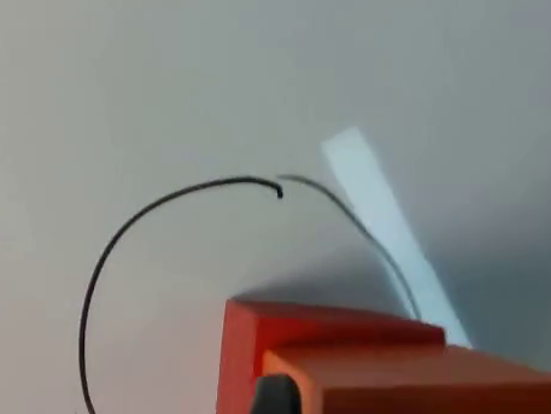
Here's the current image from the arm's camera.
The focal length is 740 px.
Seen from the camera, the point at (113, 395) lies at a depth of 23 cm.
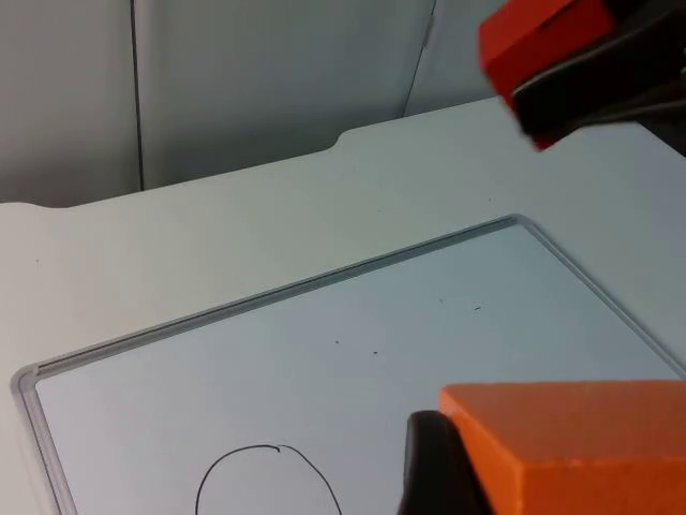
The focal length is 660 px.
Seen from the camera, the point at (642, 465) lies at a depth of 8 cm.
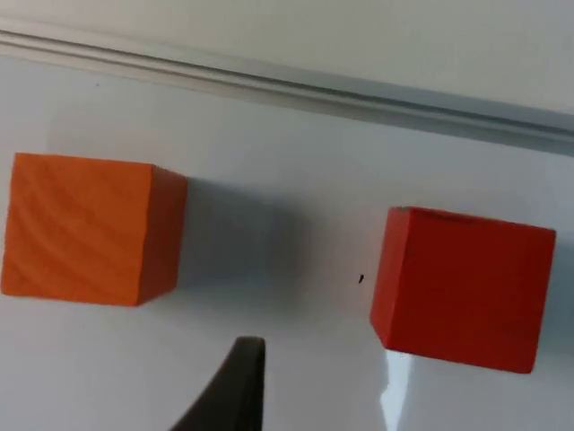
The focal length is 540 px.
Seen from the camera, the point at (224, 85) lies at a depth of 24 cm.
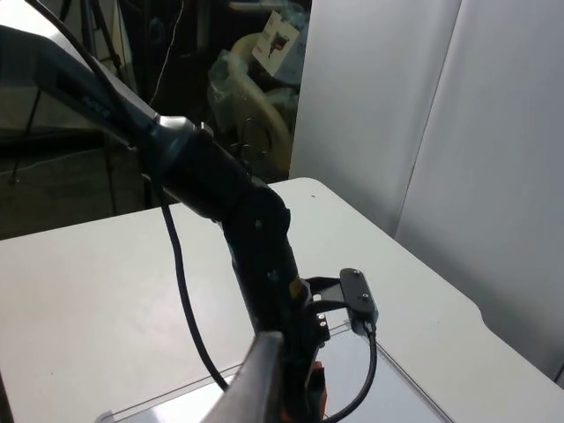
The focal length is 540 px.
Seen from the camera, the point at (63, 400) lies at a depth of 65 cm.
